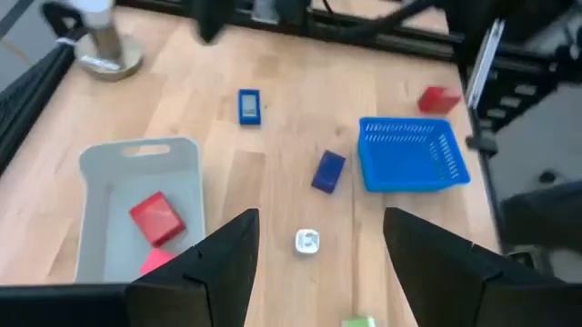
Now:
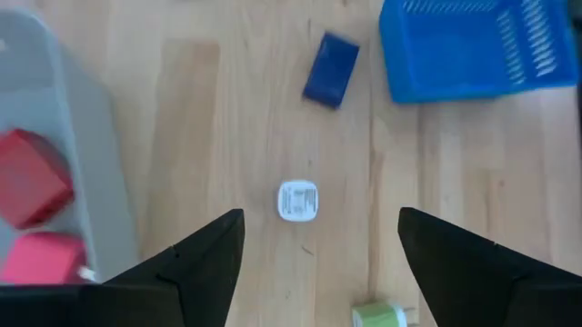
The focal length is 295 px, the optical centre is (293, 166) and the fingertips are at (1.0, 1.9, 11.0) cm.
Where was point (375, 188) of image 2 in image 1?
[355, 244]
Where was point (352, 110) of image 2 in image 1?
[341, 195]
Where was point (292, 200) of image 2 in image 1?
[304, 239]
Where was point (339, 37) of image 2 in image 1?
[334, 152]
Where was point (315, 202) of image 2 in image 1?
[317, 242]
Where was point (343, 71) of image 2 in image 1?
[335, 171]
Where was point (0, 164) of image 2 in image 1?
[149, 209]
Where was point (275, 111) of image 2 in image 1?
[294, 194]
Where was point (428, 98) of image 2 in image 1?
[388, 188]
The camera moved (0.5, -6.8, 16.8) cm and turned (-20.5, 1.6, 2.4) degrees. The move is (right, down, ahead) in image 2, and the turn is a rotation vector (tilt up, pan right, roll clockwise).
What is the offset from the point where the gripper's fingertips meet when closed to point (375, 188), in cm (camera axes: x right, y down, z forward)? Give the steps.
Match in image 1: (355, 244)
Lens distortion: small
Without the rotation = (355, 244) rotated by (20.5, -1.6, -2.4) degrees = (346, 134)
Shift in y = 134 − 188 = -54 px
Pixels from centre = 134 − 166 = -32 px
Depth = (focal length × move down − pixels from centre × move ahead) / shift = (295 × (-6.8) − (-32) × 16.8) / (-54) = (-2006 − (-537.6)) / (-54) = -1468.4 / (-54) = 27.2 cm
Right of the camera = (x − centre x) × depth / focal length = (375 − 293) × 27.2 / 295 = 7.6 cm
Down from the camera = (y − centre y) × depth / focal length = (188 − 166) × 27.2 / 295 = 2.0 cm
From the fingertips = (right, down, depth) − fingertips = (7.6, 2.0, 27.2) − (1.0, 1.9, 11.0) = (6.6, 0.1, 16.2) cm
Would the fingertips close on that exact spot? no
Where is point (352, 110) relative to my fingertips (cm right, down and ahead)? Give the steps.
Match in image 1: (341, 195)
Lens distortion: small
Without the rotation = (341, 195) rotated by (20.5, -1.6, -2.4) degrees = (333, 86)
Shift in y = 86 − 110 = -24 px
Pixels from centre = 86 − 166 = -80 px
Depth = (focal length × move down − pixels from centre × move ahead) / shift = (295 × (-6.8) − (-80) × 16.8) / (-24) = (-2006 − (-1344)) / (-24) = -662 / (-24) = 27.6 cm
Right of the camera = (x − centre x) × depth / focal length = (352 − 293) × 27.6 / 295 = 5.5 cm
Down from the camera = (y − centre y) × depth / focal length = (110 − 166) × 27.6 / 295 = -5.2 cm
From the fingertips = (right, down, depth) − fingertips = (5.5, -5.2, 27.6) − (1.0, 1.9, 11.0) = (4.5, -7.1, 16.6) cm
Would the fingertips close on that exact spot? no
